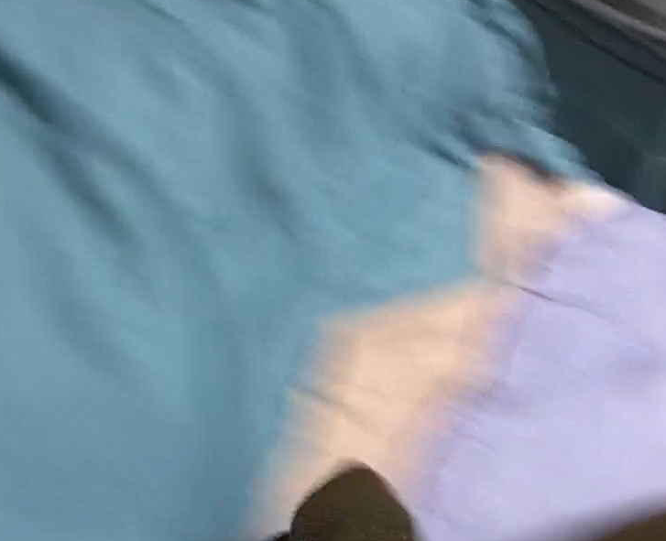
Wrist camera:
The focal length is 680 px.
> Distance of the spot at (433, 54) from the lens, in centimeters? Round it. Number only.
42
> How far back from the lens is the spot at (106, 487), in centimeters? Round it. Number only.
24
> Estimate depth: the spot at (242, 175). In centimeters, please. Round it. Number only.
34
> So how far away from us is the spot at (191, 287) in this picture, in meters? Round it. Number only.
0.30
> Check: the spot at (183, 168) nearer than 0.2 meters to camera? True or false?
False.
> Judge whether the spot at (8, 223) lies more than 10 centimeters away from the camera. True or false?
True.
